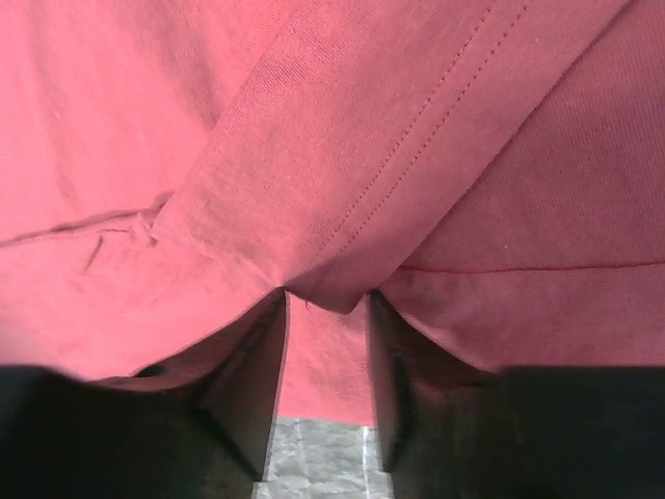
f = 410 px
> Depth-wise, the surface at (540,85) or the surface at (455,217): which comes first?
The surface at (540,85).
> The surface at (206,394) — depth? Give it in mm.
About 63 millimeters.
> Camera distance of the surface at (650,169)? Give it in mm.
About 99 millimeters.
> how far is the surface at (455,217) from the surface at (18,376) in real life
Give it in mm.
About 113 millimeters.
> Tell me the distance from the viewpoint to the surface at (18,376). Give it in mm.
About 34 millimeters.
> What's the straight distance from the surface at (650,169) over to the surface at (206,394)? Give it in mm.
About 111 millimeters.
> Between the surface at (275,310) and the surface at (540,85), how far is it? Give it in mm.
About 93 millimeters.
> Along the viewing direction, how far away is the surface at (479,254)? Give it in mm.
About 129 millimeters.
